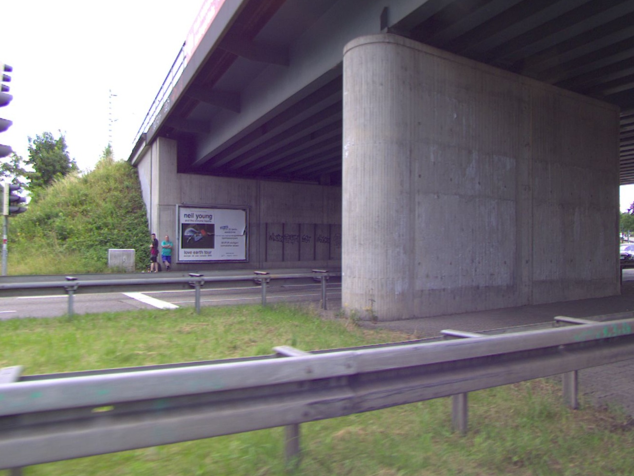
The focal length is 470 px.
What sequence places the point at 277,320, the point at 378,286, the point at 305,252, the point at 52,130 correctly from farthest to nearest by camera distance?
1. the point at 52,130
2. the point at 305,252
3. the point at 378,286
4. the point at 277,320

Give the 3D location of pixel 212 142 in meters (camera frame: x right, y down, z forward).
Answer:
(-4.47, -3.90, 19.84)

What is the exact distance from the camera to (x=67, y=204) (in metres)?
24.6

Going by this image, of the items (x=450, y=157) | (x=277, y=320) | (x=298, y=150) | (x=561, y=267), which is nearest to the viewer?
(x=277, y=320)

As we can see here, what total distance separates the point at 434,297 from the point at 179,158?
19.4 metres

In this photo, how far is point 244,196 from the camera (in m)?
24.3

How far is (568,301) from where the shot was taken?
1060 cm

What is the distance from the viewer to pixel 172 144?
72.2 ft

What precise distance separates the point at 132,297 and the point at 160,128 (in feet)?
42.6

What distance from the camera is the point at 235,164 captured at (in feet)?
77.6

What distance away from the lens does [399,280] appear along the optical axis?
27.2 feet

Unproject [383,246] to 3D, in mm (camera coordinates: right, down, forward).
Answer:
(1119, 146, 8190)

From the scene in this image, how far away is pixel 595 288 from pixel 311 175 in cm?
1847

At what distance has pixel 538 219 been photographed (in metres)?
10.8

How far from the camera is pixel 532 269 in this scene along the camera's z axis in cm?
1070

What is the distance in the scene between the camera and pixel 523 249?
1055 centimetres

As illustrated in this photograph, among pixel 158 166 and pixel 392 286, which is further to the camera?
pixel 158 166

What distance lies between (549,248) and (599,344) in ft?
26.3

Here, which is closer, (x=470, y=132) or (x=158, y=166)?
(x=470, y=132)

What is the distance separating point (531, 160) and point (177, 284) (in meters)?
7.92

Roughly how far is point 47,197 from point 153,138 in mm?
8354

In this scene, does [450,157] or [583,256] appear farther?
[583,256]

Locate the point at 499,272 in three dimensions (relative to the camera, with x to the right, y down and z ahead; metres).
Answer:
(3.70, 0.67, 9.96)
